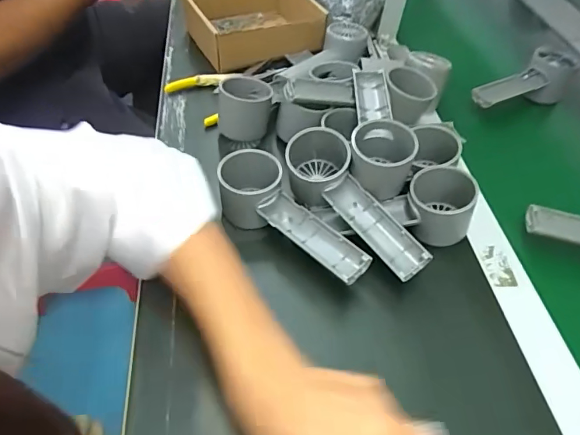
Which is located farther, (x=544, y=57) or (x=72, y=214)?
(x=544, y=57)

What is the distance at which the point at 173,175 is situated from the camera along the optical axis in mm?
340

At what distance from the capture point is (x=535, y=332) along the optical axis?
0.38 metres

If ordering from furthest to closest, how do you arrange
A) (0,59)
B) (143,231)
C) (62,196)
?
(0,59)
(143,231)
(62,196)

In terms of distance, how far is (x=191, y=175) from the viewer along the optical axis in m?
0.35

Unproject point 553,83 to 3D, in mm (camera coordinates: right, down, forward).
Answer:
(341, -174, 579)

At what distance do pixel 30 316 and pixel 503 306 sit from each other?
362mm

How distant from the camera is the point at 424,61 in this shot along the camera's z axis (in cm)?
53.7

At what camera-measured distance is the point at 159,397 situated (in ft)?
1.04

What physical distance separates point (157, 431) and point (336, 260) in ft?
0.60

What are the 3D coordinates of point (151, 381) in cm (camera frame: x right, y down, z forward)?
(-10.0, 11.9, 32.3)

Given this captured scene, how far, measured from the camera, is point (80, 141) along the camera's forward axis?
1.036 feet

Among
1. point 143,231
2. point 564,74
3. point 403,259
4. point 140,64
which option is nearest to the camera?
point 143,231

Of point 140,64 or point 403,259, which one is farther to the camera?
point 140,64

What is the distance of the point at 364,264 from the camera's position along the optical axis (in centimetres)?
36.5

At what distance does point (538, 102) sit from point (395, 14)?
0.778 ft

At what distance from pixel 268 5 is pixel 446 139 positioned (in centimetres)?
38.5

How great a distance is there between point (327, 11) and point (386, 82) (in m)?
0.20

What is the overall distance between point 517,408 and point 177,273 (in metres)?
0.27

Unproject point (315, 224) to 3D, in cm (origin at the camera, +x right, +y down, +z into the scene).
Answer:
(2.2, 0.6, 39.1)

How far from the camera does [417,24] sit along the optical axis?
152.2 cm

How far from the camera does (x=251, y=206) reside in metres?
0.39

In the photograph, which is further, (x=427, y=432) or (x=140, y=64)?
(x=140, y=64)
